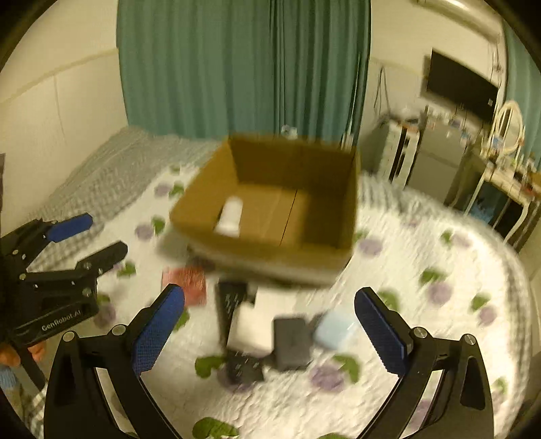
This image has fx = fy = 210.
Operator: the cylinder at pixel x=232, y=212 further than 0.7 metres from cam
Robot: nope
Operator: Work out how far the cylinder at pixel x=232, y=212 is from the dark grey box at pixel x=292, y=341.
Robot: 0.211 metres
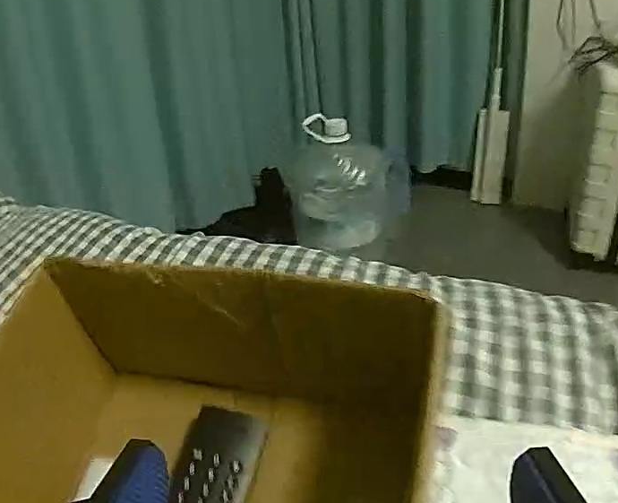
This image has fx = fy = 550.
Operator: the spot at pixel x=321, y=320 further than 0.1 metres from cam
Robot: yep
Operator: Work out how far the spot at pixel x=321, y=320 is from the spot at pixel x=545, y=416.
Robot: 0.158 metres
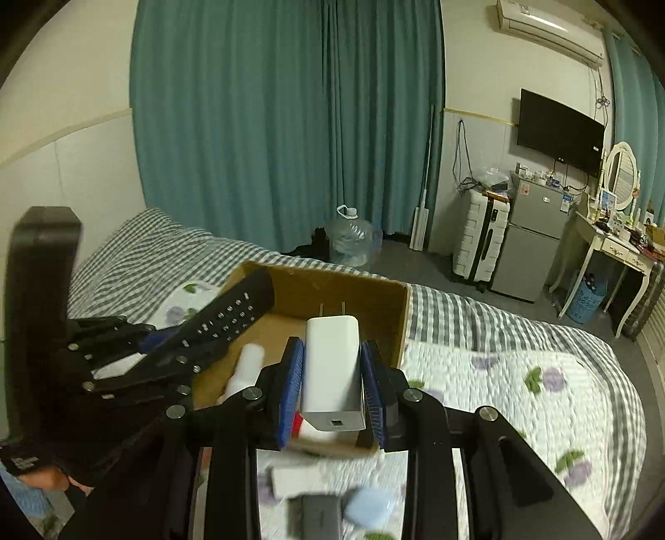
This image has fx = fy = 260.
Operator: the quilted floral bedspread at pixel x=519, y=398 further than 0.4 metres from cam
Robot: nope
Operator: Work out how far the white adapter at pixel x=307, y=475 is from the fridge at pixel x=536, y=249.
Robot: 1.732 metres
